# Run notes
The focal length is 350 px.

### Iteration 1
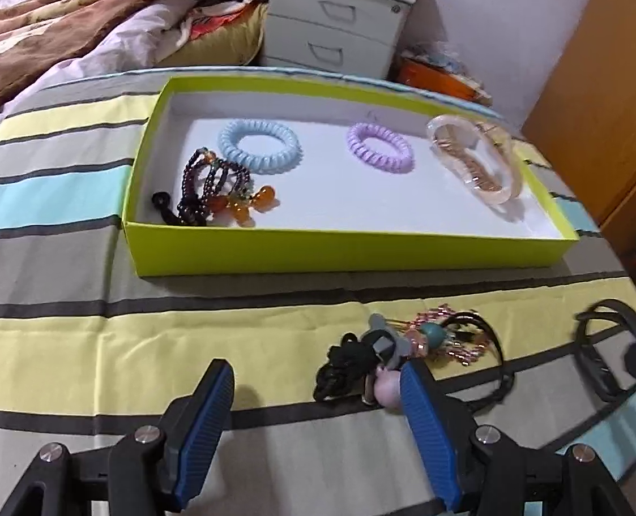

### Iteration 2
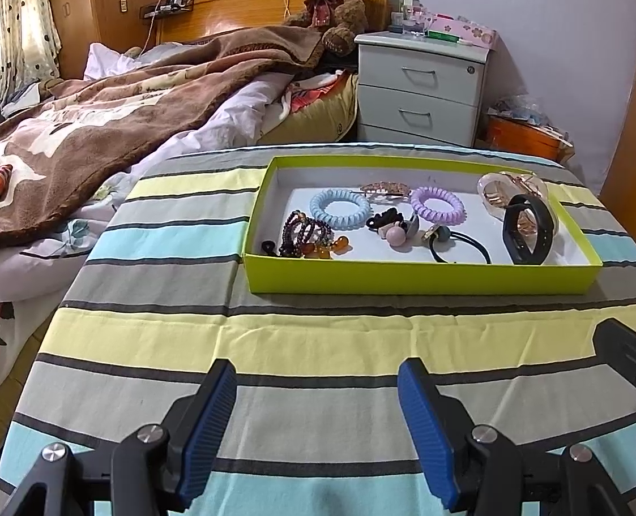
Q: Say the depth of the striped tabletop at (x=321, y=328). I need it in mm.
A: 215mm
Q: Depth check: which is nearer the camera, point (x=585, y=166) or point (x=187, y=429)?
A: point (x=187, y=429)
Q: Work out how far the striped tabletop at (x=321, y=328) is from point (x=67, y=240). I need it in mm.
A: 423mm
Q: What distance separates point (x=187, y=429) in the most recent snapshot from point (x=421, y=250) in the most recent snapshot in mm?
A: 225mm
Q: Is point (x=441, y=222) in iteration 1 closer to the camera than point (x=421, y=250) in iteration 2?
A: yes
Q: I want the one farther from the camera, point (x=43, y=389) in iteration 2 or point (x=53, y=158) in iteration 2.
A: point (x=53, y=158) in iteration 2
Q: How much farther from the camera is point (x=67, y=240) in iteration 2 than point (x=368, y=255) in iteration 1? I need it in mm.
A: 250mm
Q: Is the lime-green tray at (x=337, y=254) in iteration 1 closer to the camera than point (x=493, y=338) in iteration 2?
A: yes
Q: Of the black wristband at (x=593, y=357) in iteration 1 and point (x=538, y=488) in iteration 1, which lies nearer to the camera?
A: point (x=538, y=488) in iteration 1
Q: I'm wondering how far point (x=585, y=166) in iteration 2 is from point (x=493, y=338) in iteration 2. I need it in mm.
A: 1449mm
